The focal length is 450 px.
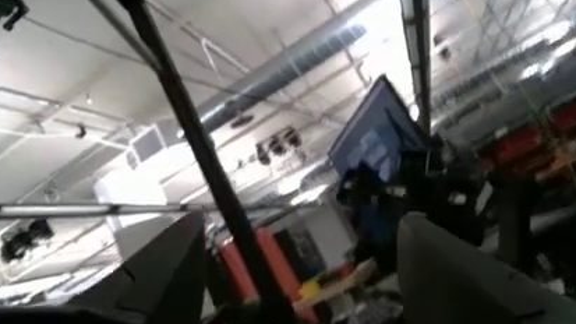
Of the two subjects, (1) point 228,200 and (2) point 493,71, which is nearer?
(1) point 228,200

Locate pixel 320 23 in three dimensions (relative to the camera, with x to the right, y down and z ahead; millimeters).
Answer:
(284, -1247, 4072)

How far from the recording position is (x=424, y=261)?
89 mm

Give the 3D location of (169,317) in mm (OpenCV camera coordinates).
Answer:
(-19, 24, 70)

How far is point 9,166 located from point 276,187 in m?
2.707

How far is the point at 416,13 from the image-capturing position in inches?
127.11

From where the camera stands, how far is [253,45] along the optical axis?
3.933 metres

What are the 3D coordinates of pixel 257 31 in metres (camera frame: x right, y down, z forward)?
(-0.260, -1.094, 3.776)

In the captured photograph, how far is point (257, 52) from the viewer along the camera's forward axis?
13.250 ft

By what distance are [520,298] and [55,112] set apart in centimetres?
391.9

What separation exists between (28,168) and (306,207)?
2.810 meters

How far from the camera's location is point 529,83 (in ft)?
16.834

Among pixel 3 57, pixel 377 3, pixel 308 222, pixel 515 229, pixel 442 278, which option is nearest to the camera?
pixel 442 278

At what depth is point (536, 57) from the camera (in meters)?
5.137

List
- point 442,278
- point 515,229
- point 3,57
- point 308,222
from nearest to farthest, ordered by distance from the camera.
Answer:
point 442,278 < point 515,229 < point 3,57 < point 308,222

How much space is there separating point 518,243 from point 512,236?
1.5cm

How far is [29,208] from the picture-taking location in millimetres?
3235

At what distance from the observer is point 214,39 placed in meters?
3.612

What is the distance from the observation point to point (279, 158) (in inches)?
204.65

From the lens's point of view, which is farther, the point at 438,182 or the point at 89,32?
the point at 89,32

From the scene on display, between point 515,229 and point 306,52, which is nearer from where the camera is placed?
point 515,229

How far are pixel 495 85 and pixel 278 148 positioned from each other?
254.7 centimetres

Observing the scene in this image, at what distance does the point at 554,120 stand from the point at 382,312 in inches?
178.48
